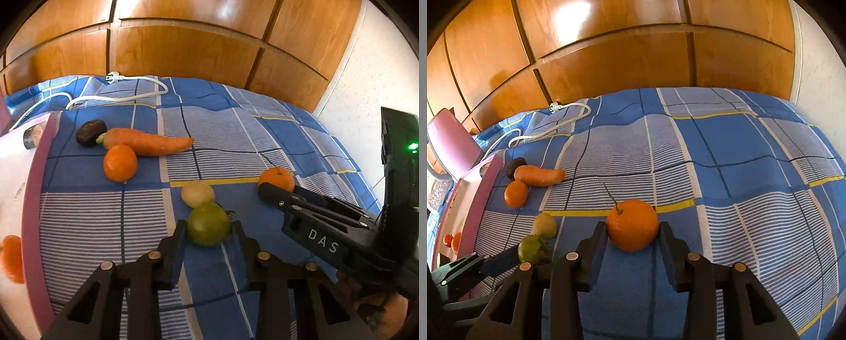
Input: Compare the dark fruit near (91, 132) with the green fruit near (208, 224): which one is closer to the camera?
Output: The green fruit.
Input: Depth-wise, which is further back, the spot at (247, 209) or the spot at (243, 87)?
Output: The spot at (243, 87).
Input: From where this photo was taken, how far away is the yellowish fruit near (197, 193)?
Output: 0.133 m.
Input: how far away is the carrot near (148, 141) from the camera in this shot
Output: 0.157 m.
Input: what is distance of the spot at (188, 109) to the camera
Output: 0.242 m.
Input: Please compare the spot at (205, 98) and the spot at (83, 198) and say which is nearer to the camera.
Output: The spot at (83, 198).
